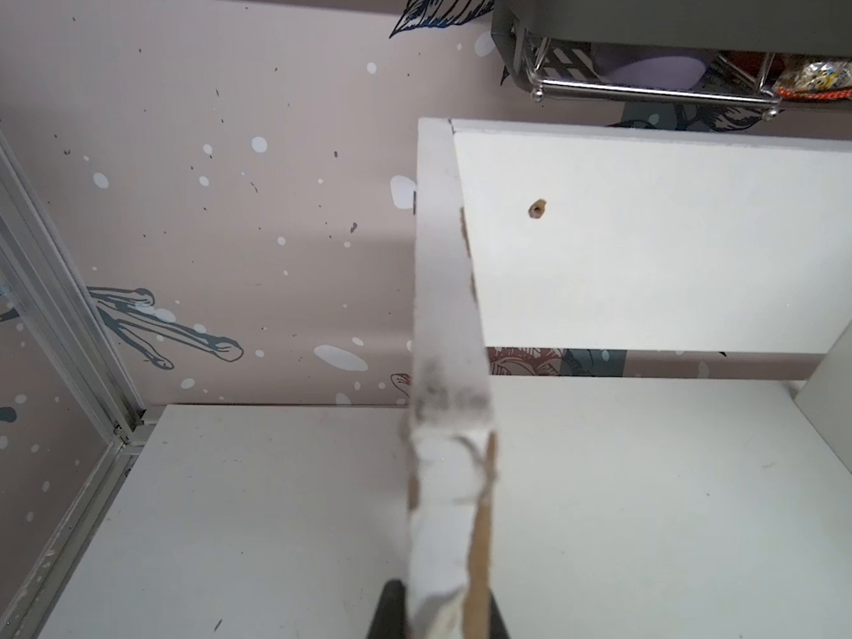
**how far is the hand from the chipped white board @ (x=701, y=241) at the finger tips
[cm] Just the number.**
13.9

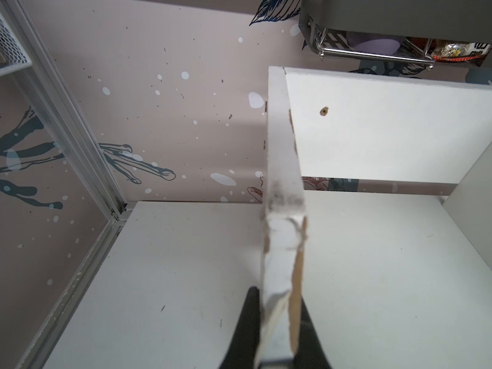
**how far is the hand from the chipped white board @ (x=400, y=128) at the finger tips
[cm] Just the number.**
14.1

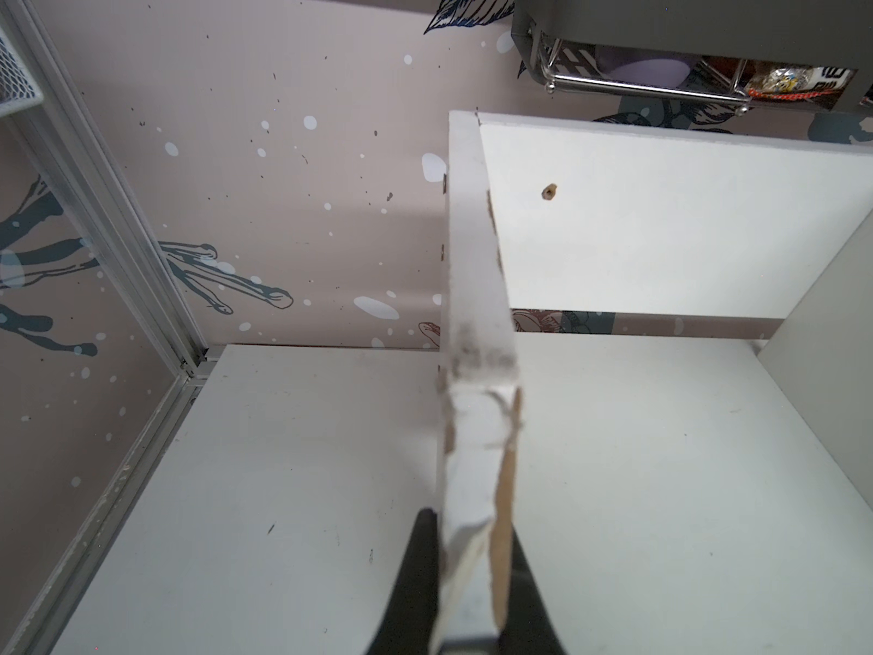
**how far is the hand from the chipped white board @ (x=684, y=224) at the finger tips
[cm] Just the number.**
14.2

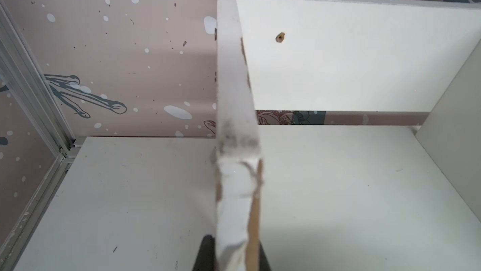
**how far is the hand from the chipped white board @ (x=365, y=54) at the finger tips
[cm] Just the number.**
14.0

